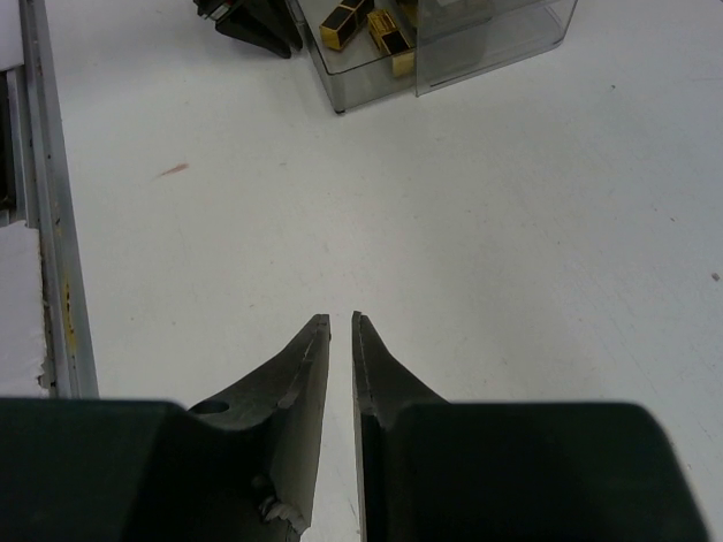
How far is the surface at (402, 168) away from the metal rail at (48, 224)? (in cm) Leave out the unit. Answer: 34.1
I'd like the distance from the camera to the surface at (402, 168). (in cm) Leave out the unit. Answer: 41.8
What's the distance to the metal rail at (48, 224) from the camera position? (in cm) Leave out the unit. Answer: 42.6
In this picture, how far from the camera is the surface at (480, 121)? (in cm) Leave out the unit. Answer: 43.6
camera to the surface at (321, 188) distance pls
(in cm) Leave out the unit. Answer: 41.7
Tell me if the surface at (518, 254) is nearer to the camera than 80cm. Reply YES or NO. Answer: YES
